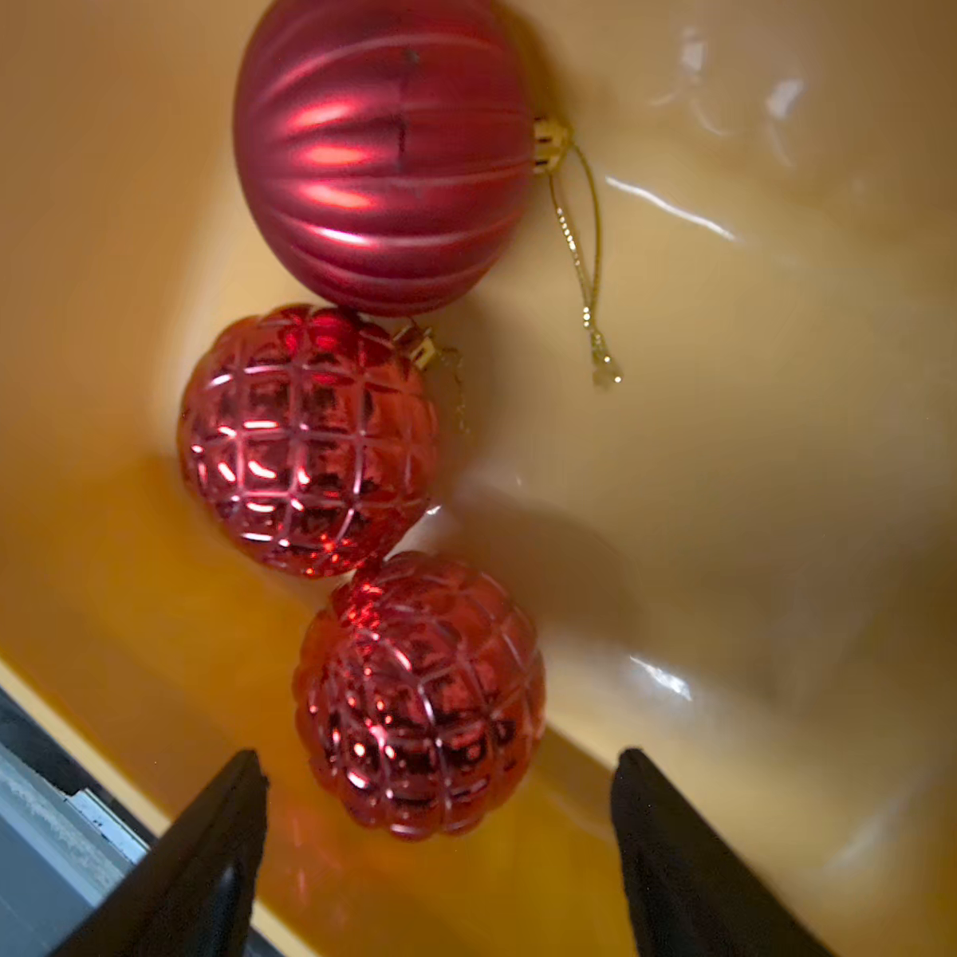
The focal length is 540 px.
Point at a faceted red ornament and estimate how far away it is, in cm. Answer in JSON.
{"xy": [420, 675], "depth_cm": 9.9}
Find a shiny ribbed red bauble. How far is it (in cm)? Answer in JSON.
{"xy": [383, 124], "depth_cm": 8.4}
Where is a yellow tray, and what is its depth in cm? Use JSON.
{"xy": [846, 549], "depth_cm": 11.6}
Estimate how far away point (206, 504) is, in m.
0.101
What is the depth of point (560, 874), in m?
0.130
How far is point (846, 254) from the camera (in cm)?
10.6
